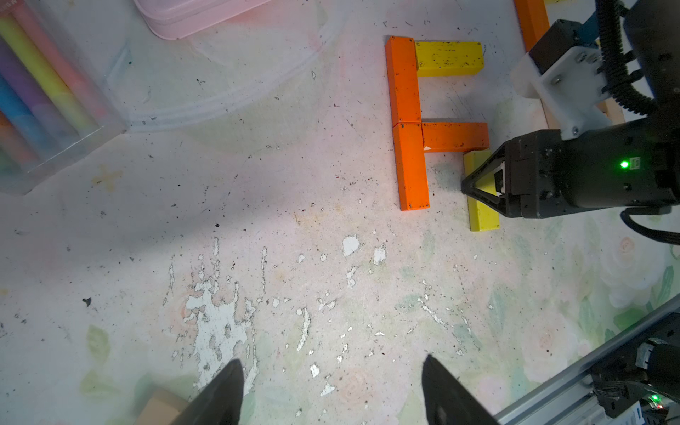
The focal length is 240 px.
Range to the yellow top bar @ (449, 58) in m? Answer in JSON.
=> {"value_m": 0.272}
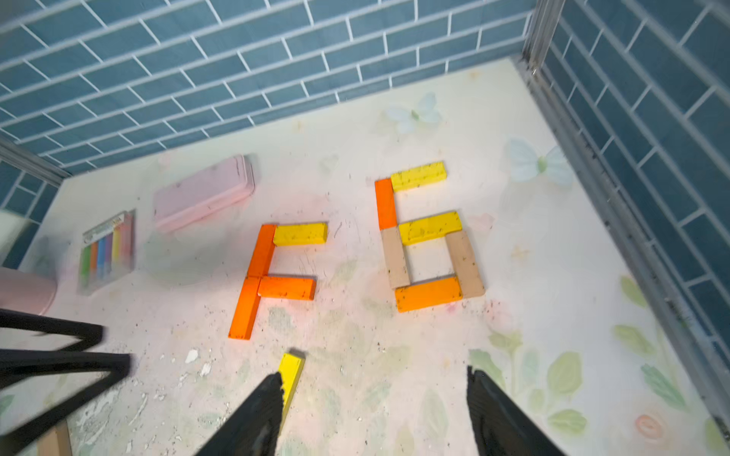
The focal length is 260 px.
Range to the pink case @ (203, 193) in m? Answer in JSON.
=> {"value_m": 0.490}
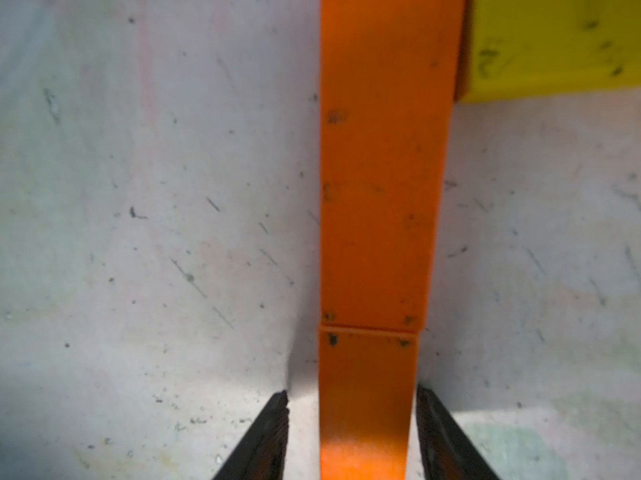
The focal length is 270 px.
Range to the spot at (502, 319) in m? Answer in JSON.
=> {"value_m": 0.079}
